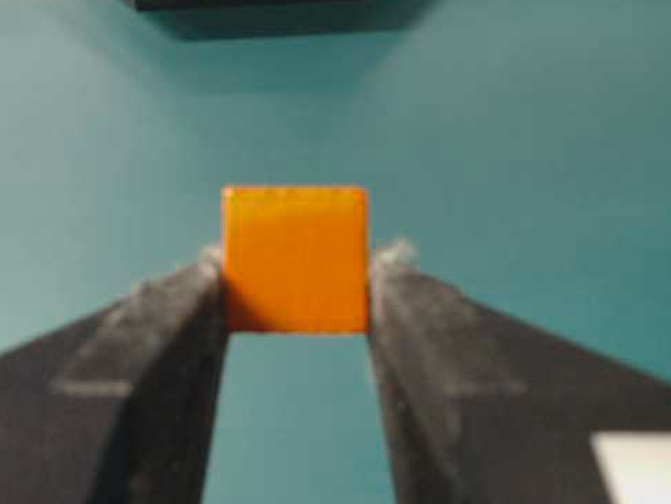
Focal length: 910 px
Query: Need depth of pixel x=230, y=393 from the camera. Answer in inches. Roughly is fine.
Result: 11 inches
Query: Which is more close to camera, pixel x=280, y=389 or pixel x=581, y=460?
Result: Pixel x=581, y=460
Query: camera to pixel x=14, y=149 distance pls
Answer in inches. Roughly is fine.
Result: 12 inches
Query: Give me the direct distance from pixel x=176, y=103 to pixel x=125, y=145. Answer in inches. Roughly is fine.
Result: 1 inch
